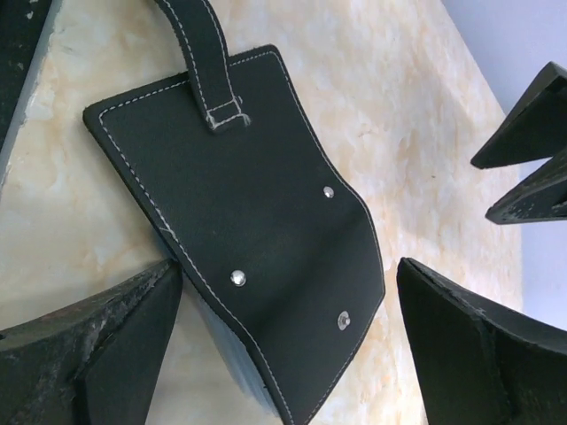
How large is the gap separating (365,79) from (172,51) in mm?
161

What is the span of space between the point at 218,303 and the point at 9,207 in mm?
73

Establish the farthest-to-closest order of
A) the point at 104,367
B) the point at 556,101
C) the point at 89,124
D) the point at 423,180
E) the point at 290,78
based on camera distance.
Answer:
the point at 423,180 > the point at 556,101 > the point at 290,78 > the point at 89,124 > the point at 104,367

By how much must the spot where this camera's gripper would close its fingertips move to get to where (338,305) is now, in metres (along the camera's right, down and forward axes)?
(0.025, 0.024, 0.036)

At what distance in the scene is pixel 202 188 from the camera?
148 mm

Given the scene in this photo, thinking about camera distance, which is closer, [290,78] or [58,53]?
[58,53]

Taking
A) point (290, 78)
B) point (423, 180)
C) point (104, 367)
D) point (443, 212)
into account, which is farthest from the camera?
point (443, 212)

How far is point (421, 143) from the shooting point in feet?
1.127

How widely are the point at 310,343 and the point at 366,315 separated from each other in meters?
0.047

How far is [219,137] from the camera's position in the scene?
157 mm

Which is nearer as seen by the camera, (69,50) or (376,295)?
(69,50)

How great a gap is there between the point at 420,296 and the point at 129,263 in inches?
3.99

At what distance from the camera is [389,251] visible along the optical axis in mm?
284

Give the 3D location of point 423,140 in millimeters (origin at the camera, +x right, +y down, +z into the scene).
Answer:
(129, -67, 349)

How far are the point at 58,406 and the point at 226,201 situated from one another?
0.307ft

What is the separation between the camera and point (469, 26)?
0.501m

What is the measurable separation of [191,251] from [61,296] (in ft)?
0.141

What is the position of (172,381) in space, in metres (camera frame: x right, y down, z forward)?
(-0.043, 0.065, 0.148)

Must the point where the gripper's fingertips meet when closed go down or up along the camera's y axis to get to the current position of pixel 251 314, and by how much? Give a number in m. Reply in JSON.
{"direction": "down", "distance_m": 0.019}

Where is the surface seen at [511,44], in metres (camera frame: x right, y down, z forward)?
(0.322, -0.237, 0.525)

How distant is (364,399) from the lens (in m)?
0.243

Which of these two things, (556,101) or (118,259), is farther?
(556,101)

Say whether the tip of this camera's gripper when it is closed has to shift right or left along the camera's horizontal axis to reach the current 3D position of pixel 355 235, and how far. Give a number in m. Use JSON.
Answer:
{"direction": "right", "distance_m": 0.036}

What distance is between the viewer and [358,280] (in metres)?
0.199

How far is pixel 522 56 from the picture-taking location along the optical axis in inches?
21.33

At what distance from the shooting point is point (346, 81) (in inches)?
10.16

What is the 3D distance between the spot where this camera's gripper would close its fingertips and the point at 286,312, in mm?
24
